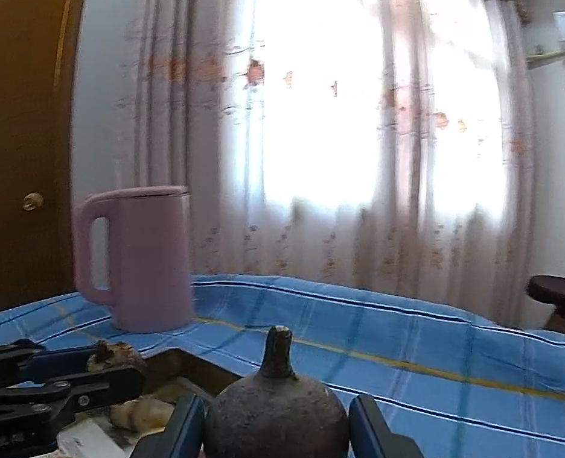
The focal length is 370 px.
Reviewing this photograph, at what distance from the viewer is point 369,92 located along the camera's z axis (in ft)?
4.705

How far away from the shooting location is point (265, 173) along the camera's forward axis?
1.260 m

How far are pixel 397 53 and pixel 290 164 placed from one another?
72.3 centimetres

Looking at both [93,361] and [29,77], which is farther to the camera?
[29,77]

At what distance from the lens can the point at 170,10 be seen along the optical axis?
1.026 m

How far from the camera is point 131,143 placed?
1021mm

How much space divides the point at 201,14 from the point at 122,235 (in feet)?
3.189

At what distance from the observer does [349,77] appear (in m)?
1.384

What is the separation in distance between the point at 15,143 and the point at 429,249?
175.1 centimetres

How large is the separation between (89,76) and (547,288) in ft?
7.409

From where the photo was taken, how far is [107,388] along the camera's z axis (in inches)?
5.94

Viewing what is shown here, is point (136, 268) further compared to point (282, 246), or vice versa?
point (282, 246)

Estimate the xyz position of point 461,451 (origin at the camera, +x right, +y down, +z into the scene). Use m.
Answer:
(0.159, 0.183, 0.250)

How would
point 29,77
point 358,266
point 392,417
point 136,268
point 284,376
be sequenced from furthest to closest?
point 358,266 > point 29,77 > point 136,268 > point 392,417 > point 284,376

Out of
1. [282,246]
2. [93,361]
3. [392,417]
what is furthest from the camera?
[282,246]

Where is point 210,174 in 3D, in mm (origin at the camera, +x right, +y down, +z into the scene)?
(-229, -181, 1174)

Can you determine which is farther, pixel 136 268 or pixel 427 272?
pixel 427 272

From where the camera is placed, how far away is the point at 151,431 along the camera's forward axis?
10.19 inches

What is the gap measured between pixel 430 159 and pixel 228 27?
1041mm

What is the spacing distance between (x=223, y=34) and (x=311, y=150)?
0.535 m

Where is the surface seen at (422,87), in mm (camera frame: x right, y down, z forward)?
(632, -683, 1544)

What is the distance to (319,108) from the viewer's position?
1344mm

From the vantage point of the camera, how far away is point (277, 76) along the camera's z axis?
124.9 cm
